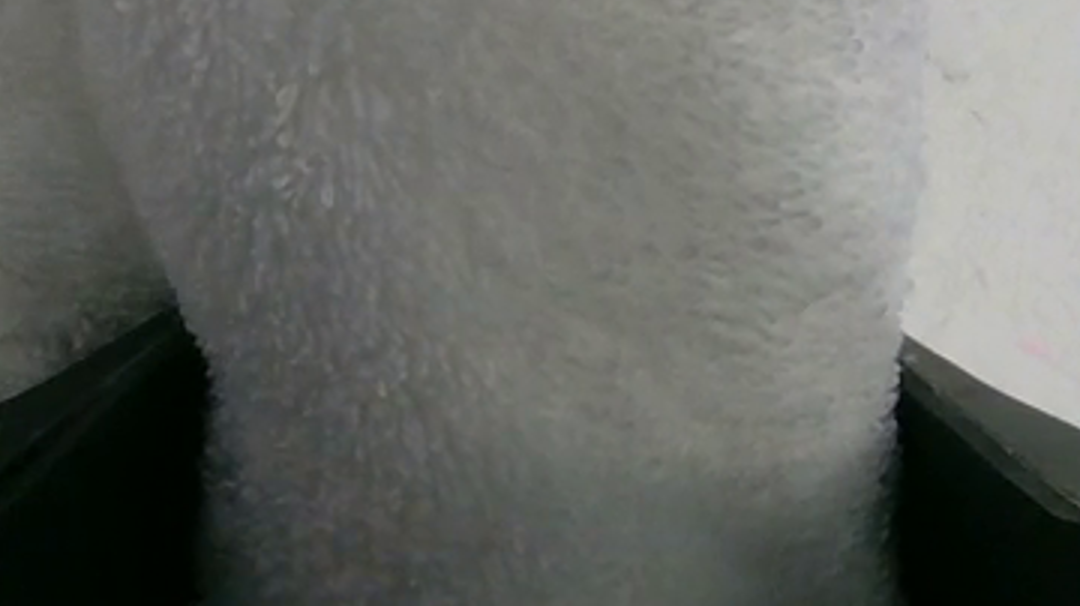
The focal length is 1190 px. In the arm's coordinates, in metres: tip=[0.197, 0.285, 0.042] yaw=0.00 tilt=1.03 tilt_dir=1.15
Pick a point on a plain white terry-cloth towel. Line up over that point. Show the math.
Plain white terry-cloth towel: at (544, 49)
Going straight down, the gripper lands at: (394, 311)
Error right in the picture ≈ -0.023 m (measured parallel to the ground, though from here the point appears right of the landing spot)
Error up in the picture ≈ 0.029 m
Picture right, in the arm's axes = (cos(yaw), sin(yaw)) = (cos(0.00), sin(0.00)) = (1.000, 0.000)
Picture up, in the arm's axes = (-sin(yaw), cos(yaw)) = (0.000, 1.000)
Move = error right × picture right + error up × picture up = -0.023 × (1.000, 0.000) + 0.029 × (0.000, 1.000) = (-0.023, 0.029) m
Target = tip + move = (0.197, 0.285) + (-0.023, 0.029) = (0.174, 0.314) m
Distance to move = √((-0.023)² + 0.029²) = 0.037 m
Lined up before the move (within 0.02 m)? 0.037 ≥ 0.02, so no
